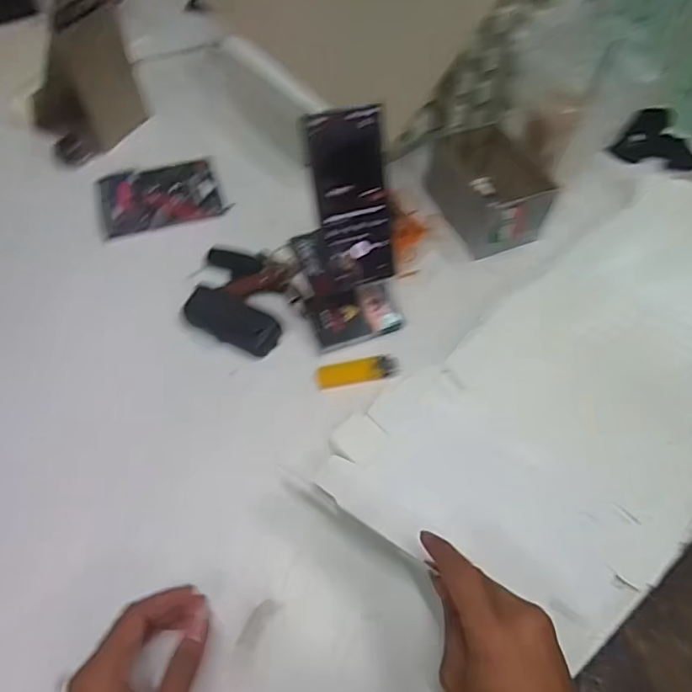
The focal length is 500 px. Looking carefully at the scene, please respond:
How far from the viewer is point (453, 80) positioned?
684 mm

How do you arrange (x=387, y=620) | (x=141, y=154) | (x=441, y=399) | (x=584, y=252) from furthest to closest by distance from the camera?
(x=141, y=154) > (x=584, y=252) > (x=441, y=399) > (x=387, y=620)

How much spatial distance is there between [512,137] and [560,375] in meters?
0.32

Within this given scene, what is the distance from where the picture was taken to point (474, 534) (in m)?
0.43

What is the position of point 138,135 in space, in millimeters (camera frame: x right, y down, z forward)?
(-295, -300, 718)

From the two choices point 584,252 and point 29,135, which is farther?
point 29,135

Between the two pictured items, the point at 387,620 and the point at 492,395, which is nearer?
the point at 387,620

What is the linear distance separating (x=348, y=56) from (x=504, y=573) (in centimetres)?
75.1

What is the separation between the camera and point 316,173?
456 millimetres

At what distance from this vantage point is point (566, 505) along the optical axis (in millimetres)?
444

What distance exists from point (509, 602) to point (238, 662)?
0.689ft

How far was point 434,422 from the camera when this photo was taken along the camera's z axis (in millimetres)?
483

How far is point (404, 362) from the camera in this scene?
526 millimetres

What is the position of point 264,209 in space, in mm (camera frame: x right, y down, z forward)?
(-105, -178, 655)

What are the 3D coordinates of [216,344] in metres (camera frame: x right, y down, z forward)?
(-0.135, -0.001, 0.528)

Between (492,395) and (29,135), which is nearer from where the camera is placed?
(492,395)

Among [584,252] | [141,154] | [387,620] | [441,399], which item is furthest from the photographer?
[141,154]

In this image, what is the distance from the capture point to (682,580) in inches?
40.56

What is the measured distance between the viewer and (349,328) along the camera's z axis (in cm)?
53.6

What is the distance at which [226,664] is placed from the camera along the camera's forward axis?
0.38 metres

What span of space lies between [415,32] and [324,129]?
426 mm

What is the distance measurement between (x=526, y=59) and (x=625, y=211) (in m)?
0.23

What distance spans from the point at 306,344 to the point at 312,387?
0.167ft
